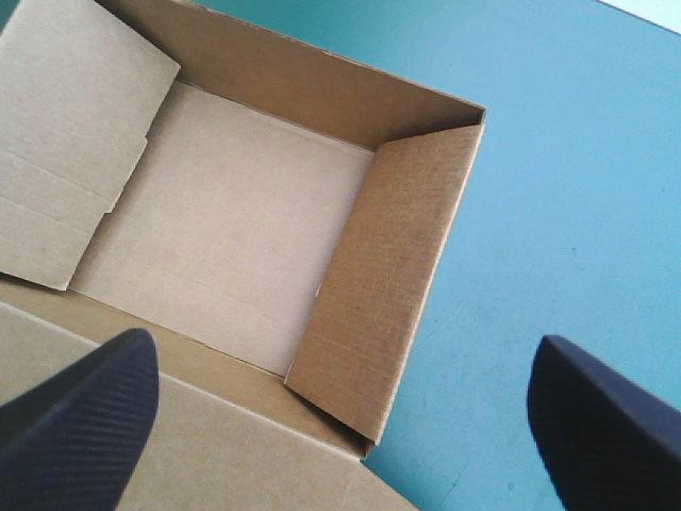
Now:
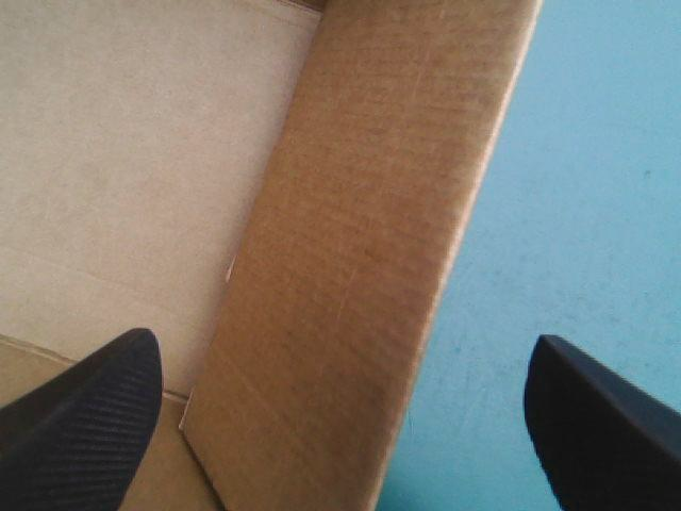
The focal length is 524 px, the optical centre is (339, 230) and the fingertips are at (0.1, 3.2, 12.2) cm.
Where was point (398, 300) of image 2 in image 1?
[415, 274]
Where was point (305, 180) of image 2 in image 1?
[366, 232]
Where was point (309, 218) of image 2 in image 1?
[368, 250]
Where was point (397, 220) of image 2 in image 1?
[416, 240]
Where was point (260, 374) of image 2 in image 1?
[339, 333]
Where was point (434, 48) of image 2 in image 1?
[433, 163]
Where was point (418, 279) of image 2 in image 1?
[425, 262]
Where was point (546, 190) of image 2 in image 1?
[509, 256]
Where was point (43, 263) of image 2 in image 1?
[202, 288]
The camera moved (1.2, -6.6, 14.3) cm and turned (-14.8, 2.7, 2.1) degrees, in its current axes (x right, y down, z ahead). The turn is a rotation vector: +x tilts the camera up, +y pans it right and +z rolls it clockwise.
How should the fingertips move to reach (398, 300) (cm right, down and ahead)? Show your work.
Match in image 1: (415, 274)
Lens distortion: small
With the camera's turn undone = (415, 274) rotated by (14.8, -2.7, -2.1) degrees = (390, 135)
Shift in y = 135 - 300 = -165 px
Pixels from centre = 135 - 230 = -95 px
Depth = (focal length × move down - pixels from centre × move ahead) / shift = (524 × (-6.6) - (-95) × 14.3) / (-165) = (-3458.4 - (-1358.5)) / (-165) = -2099.9 / (-165) = 12.7 cm
Right of the camera = (x - centre x) × depth / focal length = (398 - 339) × 12.7 / 524 = 1.4 cm
Down from the camera = (y - centre y) × depth / focal length = (300 - 230) × 12.7 / 524 = 1.7 cm
Offset = (right, down, depth) - fingertips = (1.4, 1.7, 12.7) - (0.1, 3.2, 12.2) = (1.3, -1.5, 0.5) cm
If I closed now, would that point be between the fingertips? maybe
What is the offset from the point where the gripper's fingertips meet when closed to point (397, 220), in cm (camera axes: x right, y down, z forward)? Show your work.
Match in image 1: (416, 240)
Lens distortion: small
With the camera's turn undone = (416, 240) rotated by (14.8, -2.7, -2.1) degrees = (390, 100)
Shift in y = 100 - 220 = -120 px
Pixels from centre = 100 - 230 = -130 px
Depth = (focal length × move down - pixels from centre × move ahead) / shift = (524 × (-6.6) - (-130) × 14.3) / (-120) = (-3458.4 - (-1859)) / (-120) = -1599.4 / (-120) = 13.3 cm
Right of the camera = (x - centre x) × depth / focal length = (397 - 339) × 13.3 / 524 = 1.5 cm
Down from the camera = (y - centre y) × depth / focal length = (220 - 230) × 13.3 / 524 = -0.3 cm
Offset = (right, down, depth) - fingertips = (1.5, -0.3, 13.3) - (0.1, 3.2, 12.2) = (1.4, -3.5, 1.1) cm
If I closed now, would that point be between the fingertips? no
